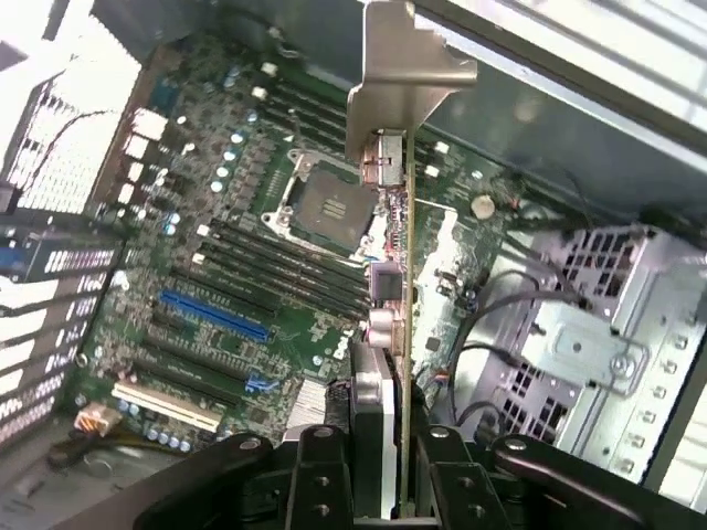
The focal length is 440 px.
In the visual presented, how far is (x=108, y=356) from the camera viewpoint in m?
0.35

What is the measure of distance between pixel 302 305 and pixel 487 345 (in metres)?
0.17

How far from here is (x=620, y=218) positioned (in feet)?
1.21

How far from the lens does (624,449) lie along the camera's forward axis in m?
0.30

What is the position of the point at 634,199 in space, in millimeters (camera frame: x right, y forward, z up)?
(210, 320, 53)

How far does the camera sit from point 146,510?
7.6 centimetres

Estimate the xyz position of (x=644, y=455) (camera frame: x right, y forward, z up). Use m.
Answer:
(0.208, 0.306, -0.132)

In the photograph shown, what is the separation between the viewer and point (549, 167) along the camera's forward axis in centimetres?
33.2

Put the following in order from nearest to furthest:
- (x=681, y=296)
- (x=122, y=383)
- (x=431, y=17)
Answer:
(x=431, y=17)
(x=681, y=296)
(x=122, y=383)

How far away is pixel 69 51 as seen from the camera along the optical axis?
20.7 cm

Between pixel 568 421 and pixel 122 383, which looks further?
pixel 122 383

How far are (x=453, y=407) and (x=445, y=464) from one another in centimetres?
28.9

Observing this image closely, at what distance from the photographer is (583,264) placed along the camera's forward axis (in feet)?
1.18

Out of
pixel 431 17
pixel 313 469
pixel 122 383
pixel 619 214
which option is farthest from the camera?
pixel 619 214

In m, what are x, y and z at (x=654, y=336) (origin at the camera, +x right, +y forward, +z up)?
(0.212, 0.301, -0.046)

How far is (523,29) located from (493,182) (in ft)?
0.47

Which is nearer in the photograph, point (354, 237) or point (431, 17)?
point (431, 17)

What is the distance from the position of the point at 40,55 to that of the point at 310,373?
10.62 inches

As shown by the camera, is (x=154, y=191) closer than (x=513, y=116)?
No

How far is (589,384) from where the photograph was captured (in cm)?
30.5

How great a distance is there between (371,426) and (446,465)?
30 millimetres

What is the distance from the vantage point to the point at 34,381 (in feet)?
0.96

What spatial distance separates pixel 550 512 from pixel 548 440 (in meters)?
0.25
